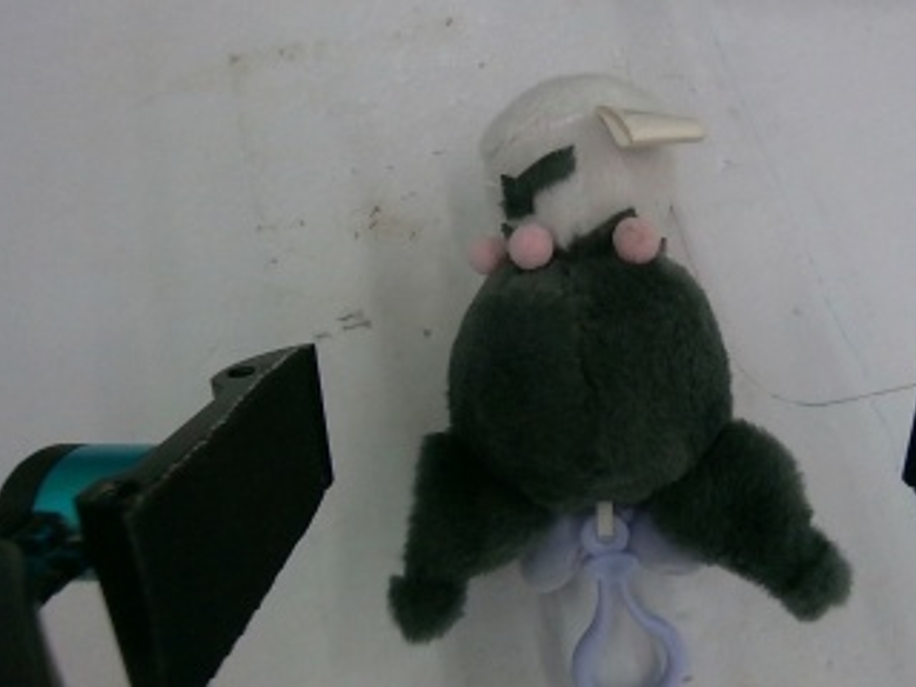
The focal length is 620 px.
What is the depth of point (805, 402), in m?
0.177
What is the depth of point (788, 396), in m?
0.177
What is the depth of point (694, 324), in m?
0.127
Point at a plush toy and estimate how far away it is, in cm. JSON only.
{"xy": [593, 425], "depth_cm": 12.1}
